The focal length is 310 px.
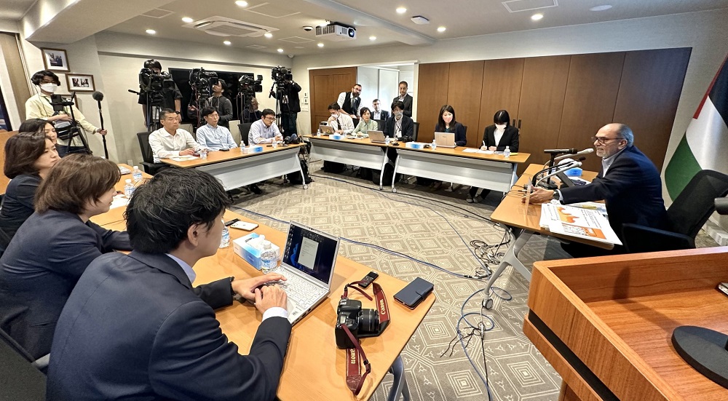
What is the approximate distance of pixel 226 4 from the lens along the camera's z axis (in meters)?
3.95

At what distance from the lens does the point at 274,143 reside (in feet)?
16.0

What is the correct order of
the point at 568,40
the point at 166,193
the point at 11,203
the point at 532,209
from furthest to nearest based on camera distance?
the point at 568,40, the point at 532,209, the point at 11,203, the point at 166,193

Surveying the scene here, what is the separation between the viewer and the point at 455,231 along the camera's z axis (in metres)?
3.54

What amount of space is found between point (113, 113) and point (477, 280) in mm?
7178

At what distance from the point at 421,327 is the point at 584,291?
1433mm

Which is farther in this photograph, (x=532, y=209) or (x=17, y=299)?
(x=532, y=209)

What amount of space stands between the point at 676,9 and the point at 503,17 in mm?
2043

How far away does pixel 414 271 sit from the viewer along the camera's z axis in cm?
271

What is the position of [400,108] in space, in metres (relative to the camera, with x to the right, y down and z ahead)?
(0.66, -1.64, 5.46)

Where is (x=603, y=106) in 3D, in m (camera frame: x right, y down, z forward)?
(3.76, -1.47, 4.79)

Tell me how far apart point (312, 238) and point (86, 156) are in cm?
108

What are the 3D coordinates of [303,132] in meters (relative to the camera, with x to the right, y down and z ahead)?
(-1.82, -2.08, 9.26)

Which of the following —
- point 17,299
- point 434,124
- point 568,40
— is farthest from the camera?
point 434,124

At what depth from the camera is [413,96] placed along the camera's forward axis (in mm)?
6898

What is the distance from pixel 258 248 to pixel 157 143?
3.39 metres

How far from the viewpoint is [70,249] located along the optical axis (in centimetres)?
115

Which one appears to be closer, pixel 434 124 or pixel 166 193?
pixel 166 193

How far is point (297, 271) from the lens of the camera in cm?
133

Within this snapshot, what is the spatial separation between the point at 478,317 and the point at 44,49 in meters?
6.98

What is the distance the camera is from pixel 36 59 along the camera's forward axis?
4672 mm

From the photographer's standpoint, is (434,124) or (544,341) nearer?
(544,341)

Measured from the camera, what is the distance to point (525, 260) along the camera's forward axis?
2926 millimetres
